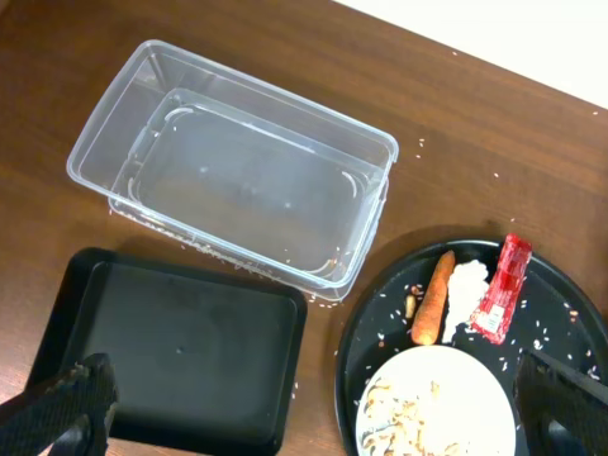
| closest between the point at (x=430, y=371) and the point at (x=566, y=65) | The point at (x=430, y=371). |
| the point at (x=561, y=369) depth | 78 mm. |
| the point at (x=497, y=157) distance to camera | 580 mm. |
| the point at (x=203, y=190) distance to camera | 531 mm. |
